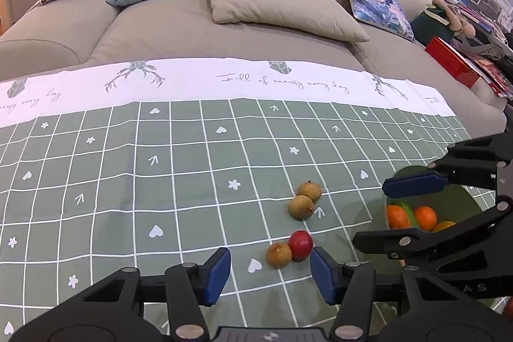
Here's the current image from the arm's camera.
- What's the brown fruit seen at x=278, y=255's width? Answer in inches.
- I'd say 1.0 in.
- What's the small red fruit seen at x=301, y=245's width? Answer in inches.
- I'd say 1.0 in.
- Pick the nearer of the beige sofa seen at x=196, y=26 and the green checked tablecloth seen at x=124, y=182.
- The green checked tablecloth, it seems.
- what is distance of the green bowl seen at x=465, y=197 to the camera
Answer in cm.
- Roughly 29.5 cm.
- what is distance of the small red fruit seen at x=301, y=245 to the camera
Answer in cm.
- Roughly 26.4 cm from the viewpoint.
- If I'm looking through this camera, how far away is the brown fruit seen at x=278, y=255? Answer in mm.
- 253 mm, roughly.
